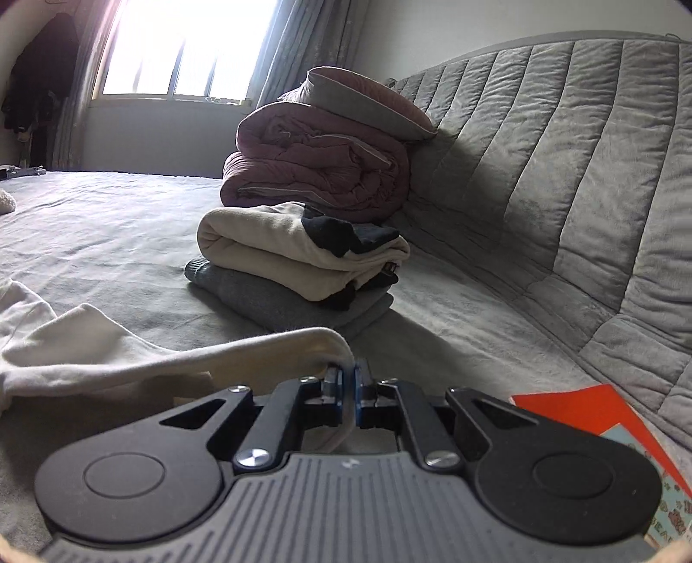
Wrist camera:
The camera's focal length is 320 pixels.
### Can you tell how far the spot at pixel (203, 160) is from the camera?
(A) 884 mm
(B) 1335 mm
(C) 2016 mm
(C)

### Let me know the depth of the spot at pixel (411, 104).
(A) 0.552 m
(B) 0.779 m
(B)

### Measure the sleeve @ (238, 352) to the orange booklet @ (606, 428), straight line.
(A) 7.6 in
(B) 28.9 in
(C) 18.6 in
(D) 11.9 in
(D)

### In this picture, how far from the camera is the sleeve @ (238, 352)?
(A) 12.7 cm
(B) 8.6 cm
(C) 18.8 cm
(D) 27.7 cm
(A)

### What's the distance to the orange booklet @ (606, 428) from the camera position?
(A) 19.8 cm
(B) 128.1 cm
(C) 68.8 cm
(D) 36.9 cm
(A)

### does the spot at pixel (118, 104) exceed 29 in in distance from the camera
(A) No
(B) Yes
(B)

